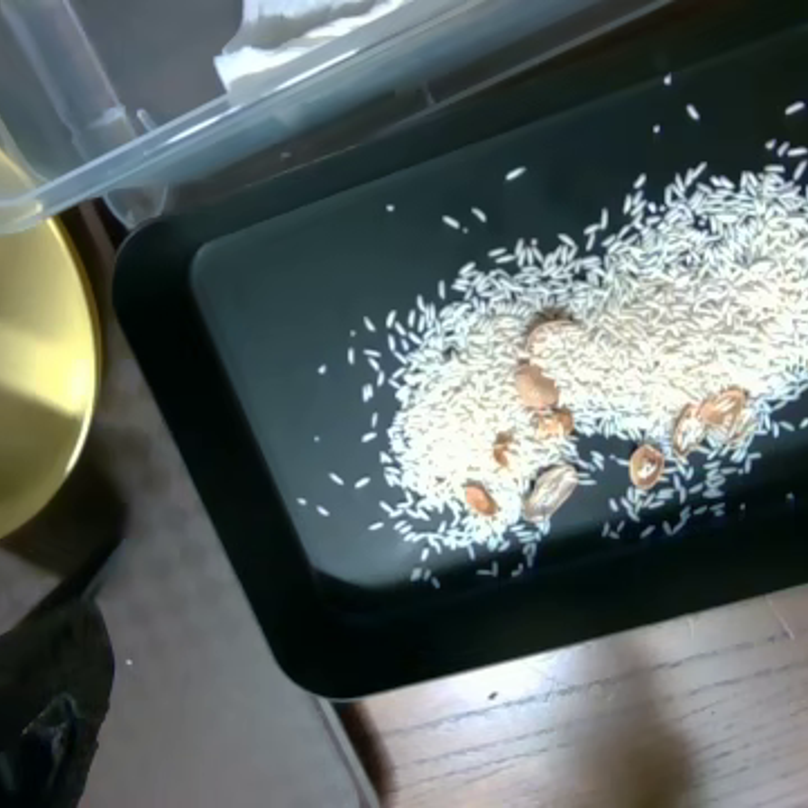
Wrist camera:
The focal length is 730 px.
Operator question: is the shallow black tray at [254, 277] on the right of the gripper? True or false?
false

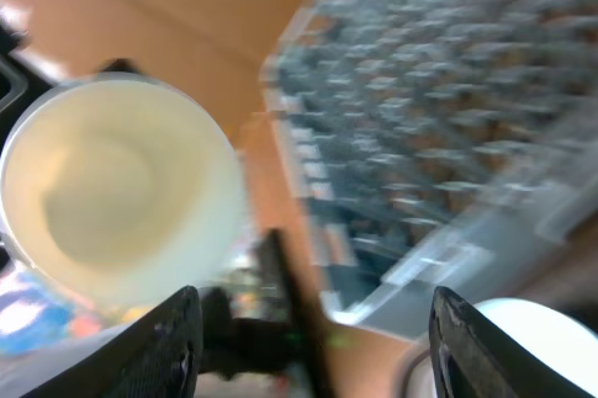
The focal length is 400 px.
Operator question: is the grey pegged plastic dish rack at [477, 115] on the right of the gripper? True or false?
true

